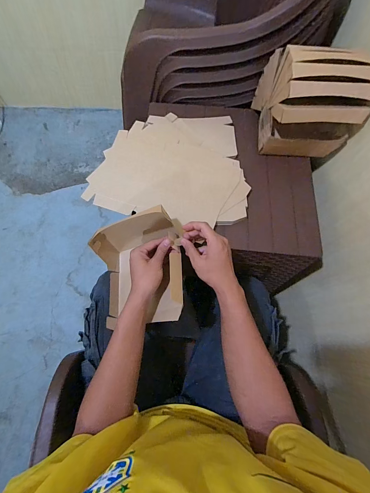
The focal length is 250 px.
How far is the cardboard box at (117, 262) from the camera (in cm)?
55.4
